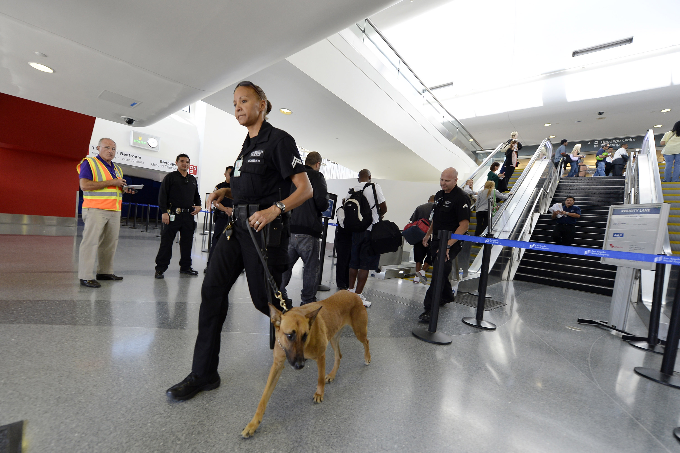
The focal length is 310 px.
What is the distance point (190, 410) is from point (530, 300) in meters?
5.71

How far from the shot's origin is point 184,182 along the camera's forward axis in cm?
497

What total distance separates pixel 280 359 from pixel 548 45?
16.9 metres

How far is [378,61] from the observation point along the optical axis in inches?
345

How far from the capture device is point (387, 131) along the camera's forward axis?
9.11m

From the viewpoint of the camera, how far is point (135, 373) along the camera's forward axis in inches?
77.9

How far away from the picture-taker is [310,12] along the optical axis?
283 centimetres

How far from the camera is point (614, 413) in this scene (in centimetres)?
201

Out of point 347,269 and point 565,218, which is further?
point 565,218

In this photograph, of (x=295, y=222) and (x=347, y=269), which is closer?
(x=295, y=222)

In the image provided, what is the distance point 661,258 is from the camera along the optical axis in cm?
249

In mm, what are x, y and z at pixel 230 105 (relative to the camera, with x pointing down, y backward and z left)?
(-2863, -7242, 2590)

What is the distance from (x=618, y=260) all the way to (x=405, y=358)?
281cm

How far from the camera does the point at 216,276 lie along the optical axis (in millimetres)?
1840

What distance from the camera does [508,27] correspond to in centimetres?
1229

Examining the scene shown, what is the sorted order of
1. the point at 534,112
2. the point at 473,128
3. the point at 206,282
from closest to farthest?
the point at 206,282, the point at 534,112, the point at 473,128

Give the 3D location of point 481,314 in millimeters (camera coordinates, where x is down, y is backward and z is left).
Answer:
(1072, -3730, -1723)

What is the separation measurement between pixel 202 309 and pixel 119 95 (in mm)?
4442

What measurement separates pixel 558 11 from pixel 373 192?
42.5 ft

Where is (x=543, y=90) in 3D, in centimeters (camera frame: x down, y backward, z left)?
(-650, -1461, -969)

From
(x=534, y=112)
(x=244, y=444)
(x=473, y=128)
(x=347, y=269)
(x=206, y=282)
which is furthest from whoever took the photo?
(x=473, y=128)

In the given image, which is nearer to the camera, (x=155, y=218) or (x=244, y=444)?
(x=244, y=444)

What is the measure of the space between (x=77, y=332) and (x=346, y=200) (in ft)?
9.93
